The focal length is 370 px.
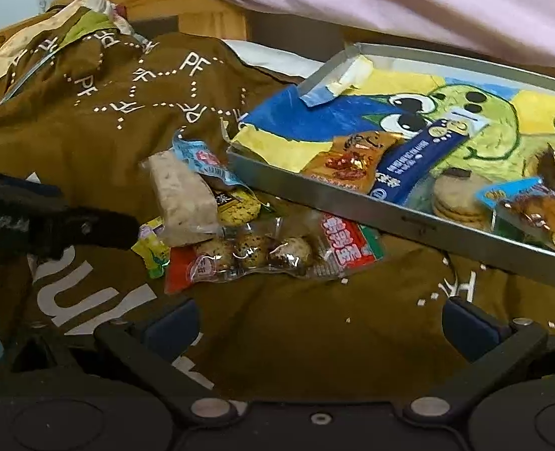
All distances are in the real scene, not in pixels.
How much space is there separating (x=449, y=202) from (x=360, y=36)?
11.61 inches

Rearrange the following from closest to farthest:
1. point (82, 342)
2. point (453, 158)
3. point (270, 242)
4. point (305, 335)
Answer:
point (82, 342)
point (305, 335)
point (270, 242)
point (453, 158)

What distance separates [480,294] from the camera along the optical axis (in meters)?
0.209

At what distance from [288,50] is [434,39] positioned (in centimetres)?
21.2

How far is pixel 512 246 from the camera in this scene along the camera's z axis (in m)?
0.191

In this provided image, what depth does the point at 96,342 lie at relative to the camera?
8.3 centimetres

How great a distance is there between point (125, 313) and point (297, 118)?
242mm

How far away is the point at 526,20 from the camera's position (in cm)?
30.1

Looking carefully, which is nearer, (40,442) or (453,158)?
(40,442)

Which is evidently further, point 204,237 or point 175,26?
point 175,26

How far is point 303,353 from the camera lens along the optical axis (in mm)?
204

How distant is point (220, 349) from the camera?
20.8 cm

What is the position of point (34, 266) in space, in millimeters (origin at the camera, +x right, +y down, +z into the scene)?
(-188, 33, 244)

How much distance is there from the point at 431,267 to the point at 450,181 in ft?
0.209

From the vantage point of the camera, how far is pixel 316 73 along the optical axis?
0.379 m

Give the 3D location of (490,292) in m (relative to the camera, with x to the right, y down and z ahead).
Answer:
(0.134, 0.044, 0.208)

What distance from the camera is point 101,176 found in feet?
1.054

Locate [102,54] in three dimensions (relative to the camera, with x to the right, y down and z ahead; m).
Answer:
(-0.226, -0.209, 0.401)

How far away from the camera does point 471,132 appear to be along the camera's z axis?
11.86 inches

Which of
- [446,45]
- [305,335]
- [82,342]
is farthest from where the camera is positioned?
[446,45]

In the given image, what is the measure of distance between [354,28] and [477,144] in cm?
23.0

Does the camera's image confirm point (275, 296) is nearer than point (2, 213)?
No

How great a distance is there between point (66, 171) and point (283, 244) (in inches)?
8.21
